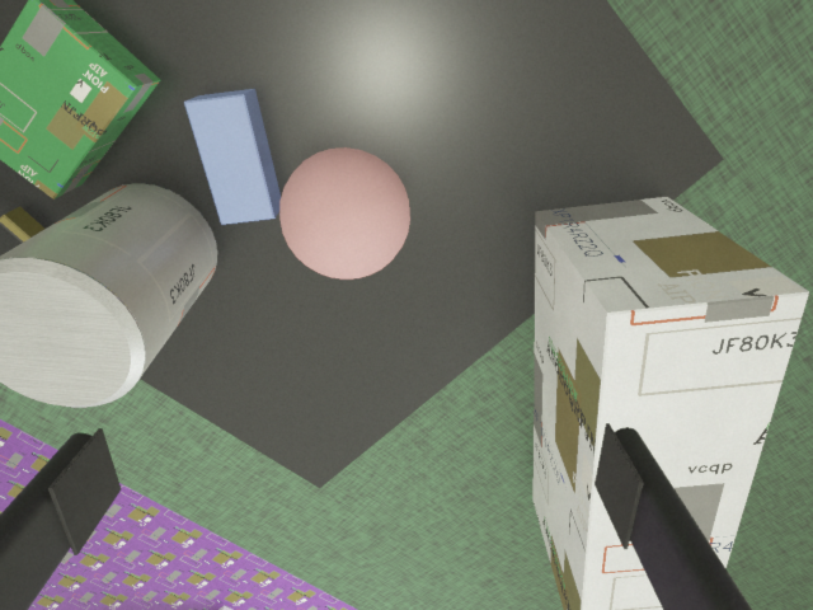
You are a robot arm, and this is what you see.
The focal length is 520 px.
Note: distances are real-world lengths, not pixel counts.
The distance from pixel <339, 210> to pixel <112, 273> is 98 millimetres.
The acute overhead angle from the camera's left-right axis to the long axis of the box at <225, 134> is 83 degrees.
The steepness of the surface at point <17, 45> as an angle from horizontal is 0 degrees.
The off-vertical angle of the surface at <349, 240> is 81 degrees.
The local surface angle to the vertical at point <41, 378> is 90 degrees.
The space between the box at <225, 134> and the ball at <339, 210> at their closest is 8 millimetres.
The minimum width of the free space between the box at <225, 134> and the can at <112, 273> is 15 millimetres.
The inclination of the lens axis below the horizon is 61 degrees.
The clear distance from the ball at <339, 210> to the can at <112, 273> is 51 millimetres.
